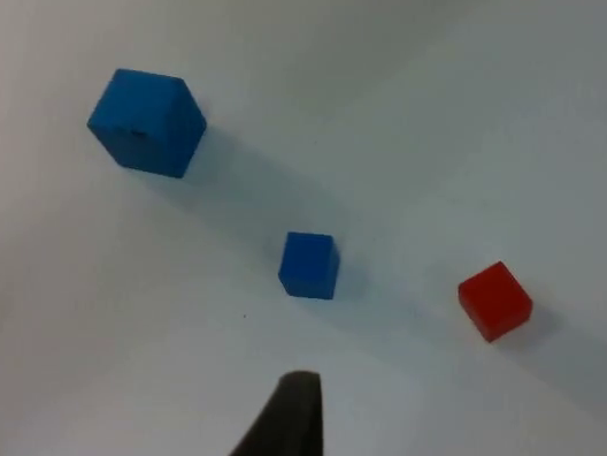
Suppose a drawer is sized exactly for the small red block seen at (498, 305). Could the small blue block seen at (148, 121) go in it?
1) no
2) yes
1) no
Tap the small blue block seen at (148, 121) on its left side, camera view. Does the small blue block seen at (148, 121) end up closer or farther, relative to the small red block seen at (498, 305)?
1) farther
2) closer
2) closer
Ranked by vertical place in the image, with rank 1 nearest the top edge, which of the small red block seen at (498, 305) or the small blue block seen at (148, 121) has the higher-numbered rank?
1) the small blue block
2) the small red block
2) the small red block
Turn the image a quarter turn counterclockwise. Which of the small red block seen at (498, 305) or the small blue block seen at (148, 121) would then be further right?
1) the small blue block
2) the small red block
2) the small red block
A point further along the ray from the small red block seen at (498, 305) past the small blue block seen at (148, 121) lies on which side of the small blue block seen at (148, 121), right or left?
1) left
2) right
1) left
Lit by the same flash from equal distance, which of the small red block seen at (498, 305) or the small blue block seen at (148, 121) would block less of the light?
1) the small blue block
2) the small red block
2) the small red block
